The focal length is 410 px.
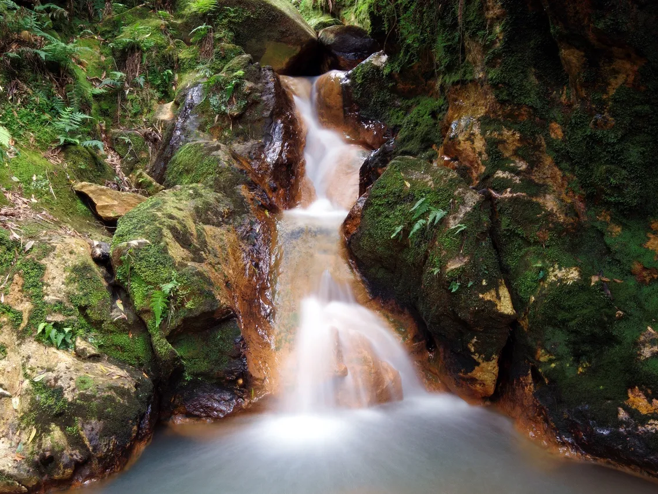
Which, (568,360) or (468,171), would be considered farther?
(468,171)

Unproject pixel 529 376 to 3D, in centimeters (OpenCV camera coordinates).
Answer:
(236, 152, 472)

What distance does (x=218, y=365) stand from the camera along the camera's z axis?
16.0 feet

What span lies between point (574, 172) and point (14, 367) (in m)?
6.17

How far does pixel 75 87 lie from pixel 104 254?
373cm

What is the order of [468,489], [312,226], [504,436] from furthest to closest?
[312,226], [504,436], [468,489]

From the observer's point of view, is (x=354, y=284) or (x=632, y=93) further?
(x=354, y=284)

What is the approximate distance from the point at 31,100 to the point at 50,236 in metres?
2.97

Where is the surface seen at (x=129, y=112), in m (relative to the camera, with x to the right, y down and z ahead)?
(-3.79, -2.56, 8.01)

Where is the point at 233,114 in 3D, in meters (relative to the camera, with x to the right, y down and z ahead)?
(-1.79, -2.49, 7.83)

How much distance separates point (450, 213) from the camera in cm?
528

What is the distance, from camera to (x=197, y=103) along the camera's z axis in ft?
26.4

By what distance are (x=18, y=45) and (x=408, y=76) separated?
663 centimetres

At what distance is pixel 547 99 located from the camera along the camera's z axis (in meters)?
4.93

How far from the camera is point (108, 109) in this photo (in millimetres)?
7807

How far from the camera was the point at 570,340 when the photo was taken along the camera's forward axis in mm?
4357

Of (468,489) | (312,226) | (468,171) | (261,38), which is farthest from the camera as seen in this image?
(261,38)

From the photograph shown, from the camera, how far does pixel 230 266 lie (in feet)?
18.8

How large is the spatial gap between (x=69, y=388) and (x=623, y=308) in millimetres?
5514

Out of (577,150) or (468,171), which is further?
(468,171)

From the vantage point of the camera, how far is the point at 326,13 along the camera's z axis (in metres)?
14.1

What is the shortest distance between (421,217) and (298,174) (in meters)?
3.28

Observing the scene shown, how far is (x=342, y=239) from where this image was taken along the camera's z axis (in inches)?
266
